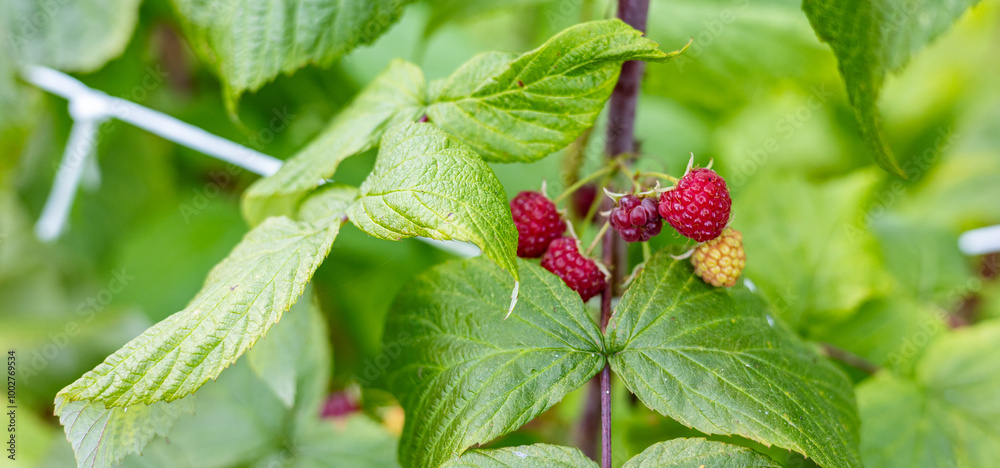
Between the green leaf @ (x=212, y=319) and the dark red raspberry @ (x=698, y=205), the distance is 127 mm.
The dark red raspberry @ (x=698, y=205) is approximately 18 mm in width.
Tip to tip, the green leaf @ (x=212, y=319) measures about 85 mm.
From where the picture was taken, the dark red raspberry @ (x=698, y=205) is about 236 mm away.
